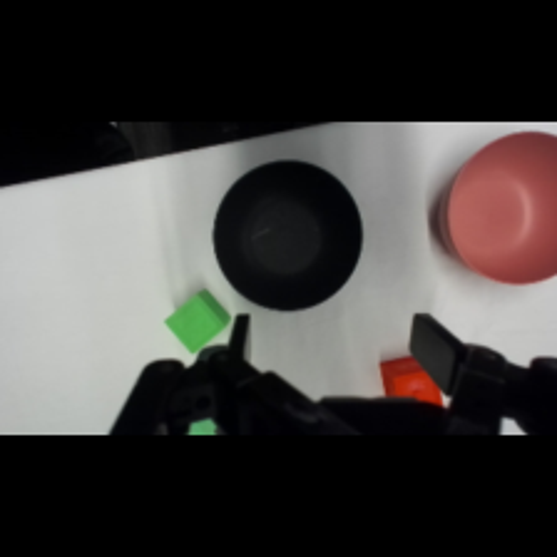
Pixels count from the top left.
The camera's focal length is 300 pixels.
How far away does the spot at 11,339 sit from the point where this was shot?
=> The spot at 11,339 sits about 43.2cm away.
I want to know how far the spot at 145,197 is from the camera.
=> Roughly 41.3cm from the viewpoint.
Tell which is farther away: the spot at 123,396 or the spot at 351,212.
=> The spot at 123,396 is the more distant one.
Let me know the depth of the spot at 239,299.
=> Around 42.5cm.
How far is the spot at 496,317 from where the picture was taken?
=> About 42.6cm.
I want to know how far the spot at 133,282 is from the camera.
=> Its depth is about 42.4cm.
Between the spot at 133,282 and the spot at 11,339, what's the distance?
=> 19.8cm
